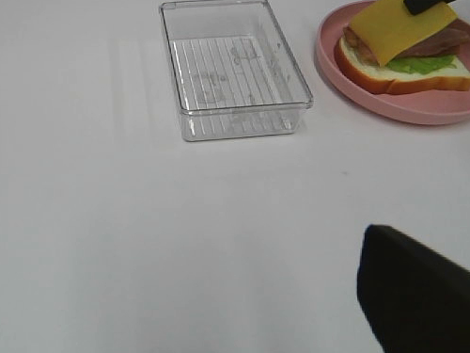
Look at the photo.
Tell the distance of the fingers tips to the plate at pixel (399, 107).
44.1 cm

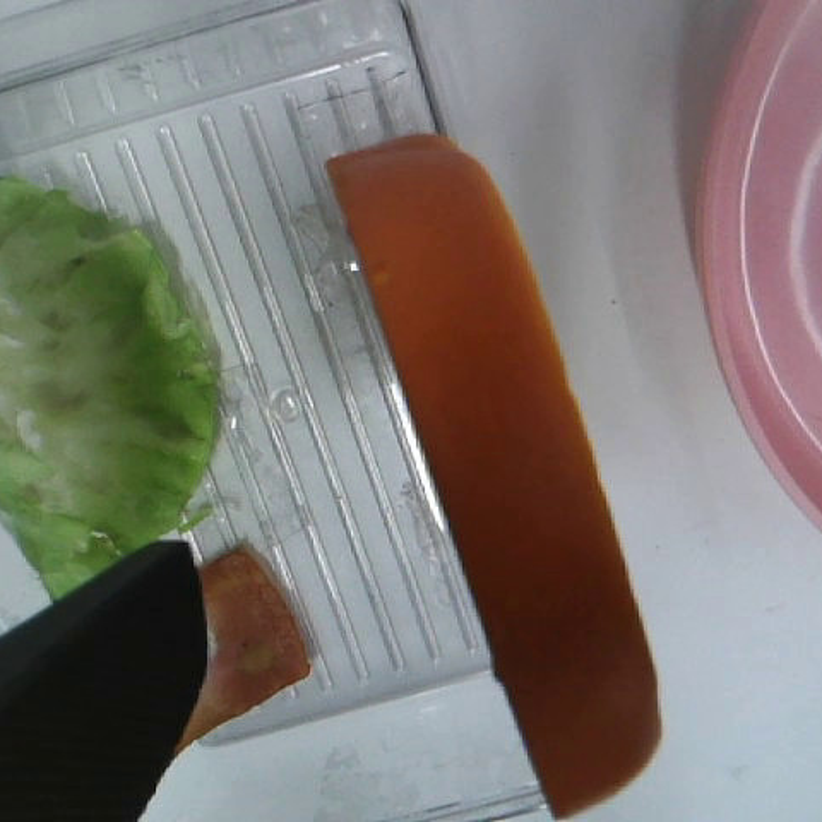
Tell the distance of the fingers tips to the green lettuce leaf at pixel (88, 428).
15.0 cm

